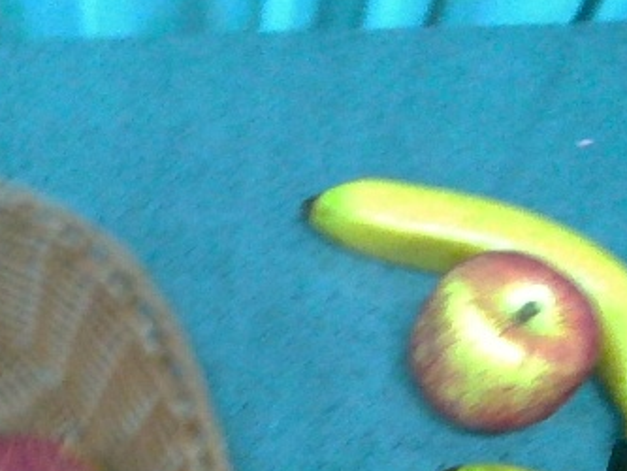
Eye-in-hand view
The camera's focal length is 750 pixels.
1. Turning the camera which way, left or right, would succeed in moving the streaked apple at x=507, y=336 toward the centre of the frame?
right
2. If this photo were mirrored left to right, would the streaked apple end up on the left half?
yes
